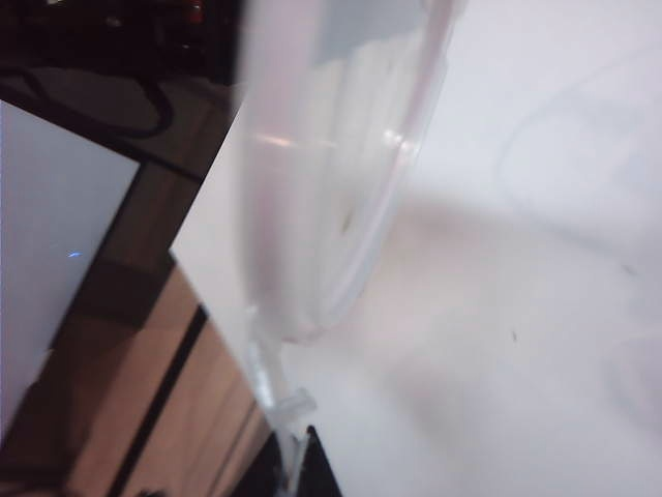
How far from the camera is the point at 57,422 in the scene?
2.623 meters

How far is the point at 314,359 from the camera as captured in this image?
0.340m

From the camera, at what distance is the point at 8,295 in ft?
3.848

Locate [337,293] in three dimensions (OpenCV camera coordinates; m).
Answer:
(0.000, 0.023, 0.235)

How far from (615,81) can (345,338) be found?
8.38 inches

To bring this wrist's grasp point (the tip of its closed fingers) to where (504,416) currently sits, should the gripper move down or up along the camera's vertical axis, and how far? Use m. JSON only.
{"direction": "down", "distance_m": 0.042}

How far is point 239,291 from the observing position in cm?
43.5

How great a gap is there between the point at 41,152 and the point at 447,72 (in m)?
1.091

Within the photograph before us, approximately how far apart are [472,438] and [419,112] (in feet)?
0.536

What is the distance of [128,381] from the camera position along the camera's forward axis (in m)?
2.451

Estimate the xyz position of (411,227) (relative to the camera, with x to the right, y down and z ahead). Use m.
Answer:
(0.048, -0.013, 0.303)

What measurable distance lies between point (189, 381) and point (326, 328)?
6.134 feet

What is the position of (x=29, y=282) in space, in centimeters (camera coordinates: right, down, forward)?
(-77.6, 8.9, 119.3)

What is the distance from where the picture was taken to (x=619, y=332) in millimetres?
192

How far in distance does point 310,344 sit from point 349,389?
5.6 centimetres

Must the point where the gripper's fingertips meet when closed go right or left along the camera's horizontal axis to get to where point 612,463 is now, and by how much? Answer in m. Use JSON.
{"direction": "right", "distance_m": 0.115}

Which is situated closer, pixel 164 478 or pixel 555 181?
pixel 555 181

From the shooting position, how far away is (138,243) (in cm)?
247.4

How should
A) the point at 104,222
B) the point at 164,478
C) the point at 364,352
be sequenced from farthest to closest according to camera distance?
1. the point at 164,478
2. the point at 104,222
3. the point at 364,352

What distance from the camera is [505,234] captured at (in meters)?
0.248

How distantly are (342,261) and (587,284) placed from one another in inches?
4.33

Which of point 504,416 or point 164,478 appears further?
point 164,478

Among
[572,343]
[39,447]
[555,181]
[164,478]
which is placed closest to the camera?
[572,343]

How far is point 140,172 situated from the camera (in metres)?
1.266

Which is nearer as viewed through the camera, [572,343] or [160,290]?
[572,343]

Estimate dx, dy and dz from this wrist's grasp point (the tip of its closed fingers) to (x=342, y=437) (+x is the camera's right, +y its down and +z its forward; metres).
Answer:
(0.013, 0.082, 0.199)

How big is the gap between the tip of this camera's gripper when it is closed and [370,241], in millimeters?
146
